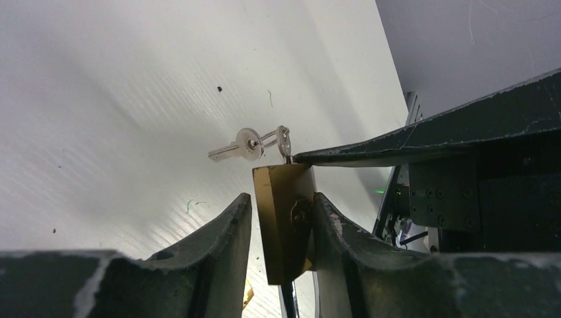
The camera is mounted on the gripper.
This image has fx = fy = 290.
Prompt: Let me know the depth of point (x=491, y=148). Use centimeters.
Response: 13.0 cm.

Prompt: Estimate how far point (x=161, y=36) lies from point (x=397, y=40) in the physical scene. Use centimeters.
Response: 58.1 cm.

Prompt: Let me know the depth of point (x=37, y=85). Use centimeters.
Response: 14.9 cm.

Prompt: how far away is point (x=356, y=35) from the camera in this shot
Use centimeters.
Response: 45.3 cm.

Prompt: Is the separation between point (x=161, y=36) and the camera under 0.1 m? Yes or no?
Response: No.

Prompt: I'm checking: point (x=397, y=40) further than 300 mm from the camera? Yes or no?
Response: Yes.

